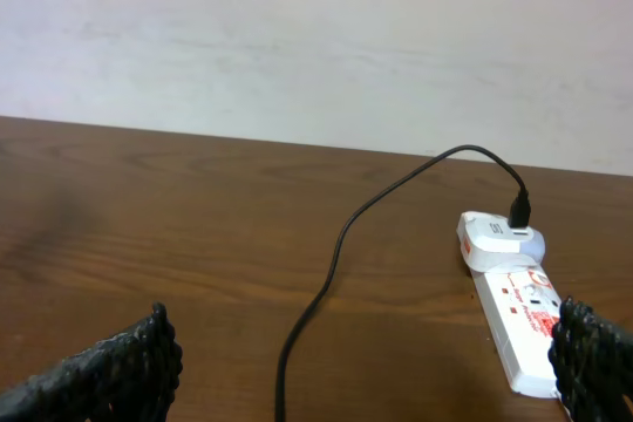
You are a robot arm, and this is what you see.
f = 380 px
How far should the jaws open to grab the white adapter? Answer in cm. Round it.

6

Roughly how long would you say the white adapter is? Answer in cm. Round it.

16

